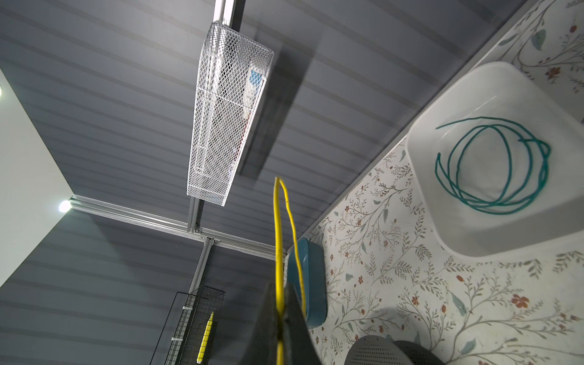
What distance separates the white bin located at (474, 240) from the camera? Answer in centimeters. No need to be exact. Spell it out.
twenty-nine centimetres
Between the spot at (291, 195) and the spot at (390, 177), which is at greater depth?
the spot at (291, 195)
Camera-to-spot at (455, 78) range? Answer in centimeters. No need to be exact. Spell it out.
forty-one centimetres
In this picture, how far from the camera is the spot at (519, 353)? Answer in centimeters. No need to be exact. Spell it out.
twenty-three centimetres
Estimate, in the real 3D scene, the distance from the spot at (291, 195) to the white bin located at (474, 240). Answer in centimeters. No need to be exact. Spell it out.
fifty-two centimetres
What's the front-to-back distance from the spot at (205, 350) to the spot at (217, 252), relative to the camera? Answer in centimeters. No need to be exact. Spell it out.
thirty-three centimetres
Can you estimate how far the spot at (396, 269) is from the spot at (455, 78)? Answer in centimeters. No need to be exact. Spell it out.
thirty-eight centimetres
